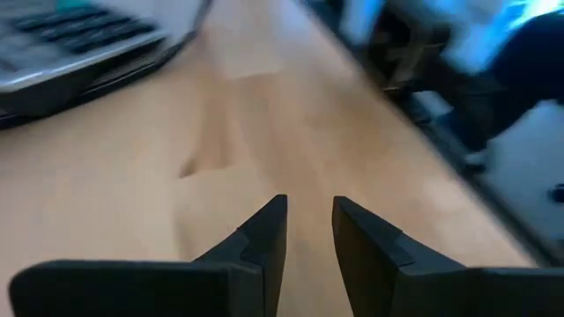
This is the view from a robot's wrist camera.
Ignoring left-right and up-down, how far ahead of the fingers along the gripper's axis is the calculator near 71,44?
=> about 92 mm
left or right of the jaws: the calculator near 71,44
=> left
